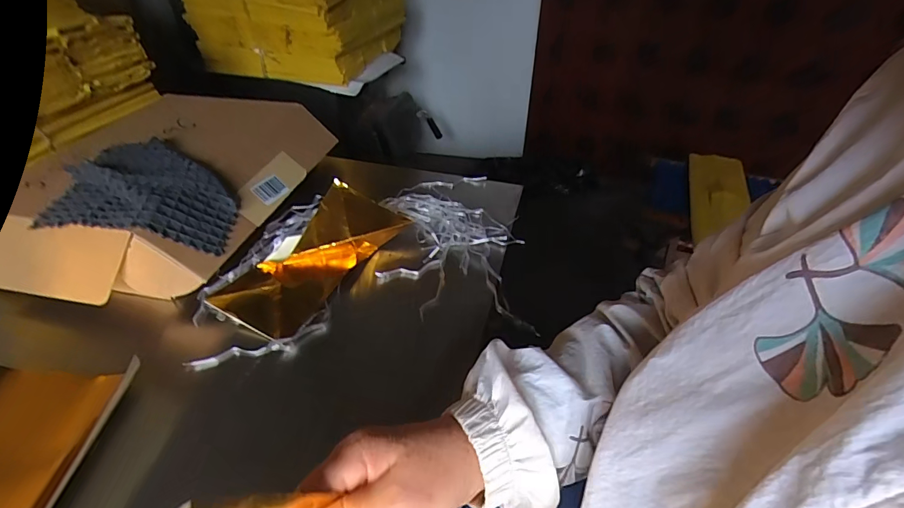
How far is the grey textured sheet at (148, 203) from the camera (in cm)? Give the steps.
Edges: (36, 216), (227, 245)
True span ≈ 22.5 cm
Apparent span = sqrt((227 - 36)^2 + (245 - 216)^2) = 193 px
Focal length ≈ 430 px
Distance from the camera = focal length * true span / apparent span = 430 * 22.5 / 193 = 50.1 cm
